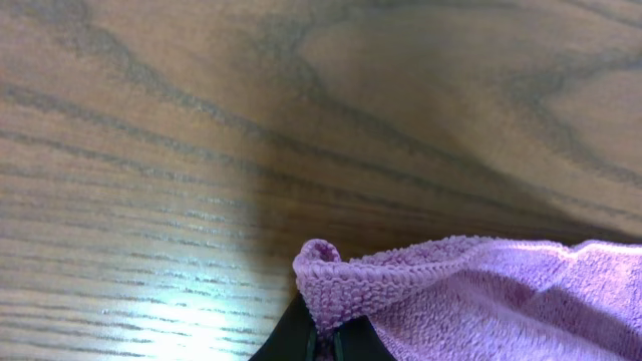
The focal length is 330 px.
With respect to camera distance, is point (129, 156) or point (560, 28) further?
point (560, 28)

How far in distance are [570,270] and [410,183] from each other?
85 millimetres

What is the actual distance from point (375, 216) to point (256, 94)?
0.071 metres

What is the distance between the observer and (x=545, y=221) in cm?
14.8

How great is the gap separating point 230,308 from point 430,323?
8.3 centimetres

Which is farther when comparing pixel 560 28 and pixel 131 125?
pixel 560 28

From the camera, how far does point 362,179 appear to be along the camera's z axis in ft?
0.452

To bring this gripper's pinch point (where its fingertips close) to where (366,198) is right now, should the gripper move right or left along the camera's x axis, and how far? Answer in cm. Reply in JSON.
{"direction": "right", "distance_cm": 1.9}

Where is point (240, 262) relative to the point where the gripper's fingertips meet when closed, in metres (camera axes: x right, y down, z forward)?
(-0.033, -0.001, 0.037)

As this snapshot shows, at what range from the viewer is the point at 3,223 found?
12.2 centimetres

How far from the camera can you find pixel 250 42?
0.132 meters

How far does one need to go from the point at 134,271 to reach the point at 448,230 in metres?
0.131

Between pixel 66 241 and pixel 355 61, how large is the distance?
0.135m

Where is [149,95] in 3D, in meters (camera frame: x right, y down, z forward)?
(-0.068, -0.034, 0.127)

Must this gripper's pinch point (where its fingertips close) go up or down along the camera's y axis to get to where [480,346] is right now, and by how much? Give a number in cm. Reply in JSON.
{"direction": "down", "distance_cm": 3.8}

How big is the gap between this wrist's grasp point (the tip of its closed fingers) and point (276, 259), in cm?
4.3

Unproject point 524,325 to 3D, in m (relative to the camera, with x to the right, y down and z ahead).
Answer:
(0.090, 0.065, 0.145)

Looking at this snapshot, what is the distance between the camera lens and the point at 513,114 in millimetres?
146

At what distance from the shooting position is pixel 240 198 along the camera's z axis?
5.20 inches

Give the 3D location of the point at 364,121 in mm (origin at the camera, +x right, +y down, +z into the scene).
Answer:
(17, -25, 138)

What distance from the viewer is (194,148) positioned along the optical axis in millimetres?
130

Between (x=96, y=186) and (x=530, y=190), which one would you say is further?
(x=530, y=190)

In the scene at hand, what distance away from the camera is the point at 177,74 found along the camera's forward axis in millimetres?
129

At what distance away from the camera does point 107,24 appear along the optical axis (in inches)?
4.93

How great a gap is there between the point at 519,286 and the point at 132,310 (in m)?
0.164
